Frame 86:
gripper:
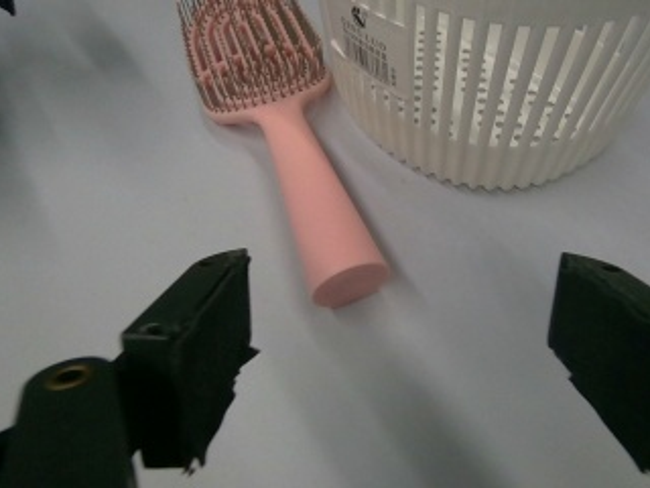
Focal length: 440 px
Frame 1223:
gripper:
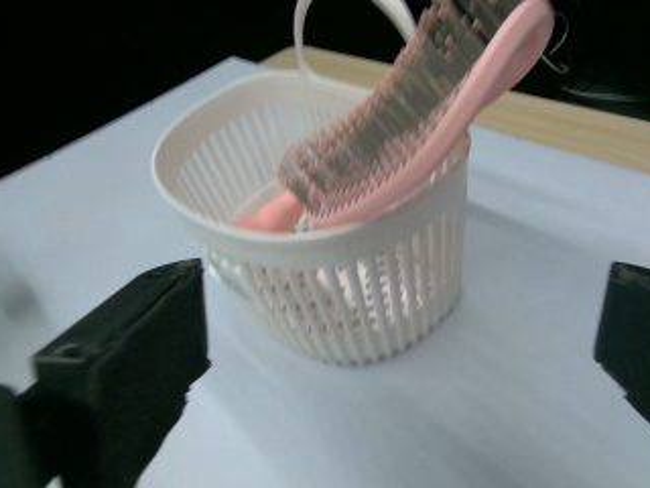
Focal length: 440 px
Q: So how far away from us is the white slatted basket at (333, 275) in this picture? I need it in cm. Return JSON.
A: {"result_cm": 17.5}
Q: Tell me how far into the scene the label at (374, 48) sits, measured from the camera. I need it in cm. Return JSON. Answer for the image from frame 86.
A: {"result_cm": 16.1}
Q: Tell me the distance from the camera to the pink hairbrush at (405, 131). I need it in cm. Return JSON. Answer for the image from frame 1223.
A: {"result_cm": 15.1}
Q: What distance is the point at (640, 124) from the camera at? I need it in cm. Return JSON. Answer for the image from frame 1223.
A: {"result_cm": 34.0}
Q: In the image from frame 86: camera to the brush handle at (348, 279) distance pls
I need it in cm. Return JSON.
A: {"result_cm": 15.9}
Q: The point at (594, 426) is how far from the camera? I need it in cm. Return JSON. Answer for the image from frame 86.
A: {"result_cm": 14.1}
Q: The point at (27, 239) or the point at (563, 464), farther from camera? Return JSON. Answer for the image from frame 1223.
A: {"result": "point at (27, 239)"}
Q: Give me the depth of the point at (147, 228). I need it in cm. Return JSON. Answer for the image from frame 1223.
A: {"result_cm": 36.2}
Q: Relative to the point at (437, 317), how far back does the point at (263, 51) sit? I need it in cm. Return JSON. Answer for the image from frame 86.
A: {"result_cm": 7.8}
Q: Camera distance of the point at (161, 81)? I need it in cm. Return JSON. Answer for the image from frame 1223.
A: {"result_cm": 106.3}
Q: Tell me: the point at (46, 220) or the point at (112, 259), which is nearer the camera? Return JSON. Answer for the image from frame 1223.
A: {"result": "point at (112, 259)"}
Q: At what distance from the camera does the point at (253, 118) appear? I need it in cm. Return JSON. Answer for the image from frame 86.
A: {"result_cm": 22.9}
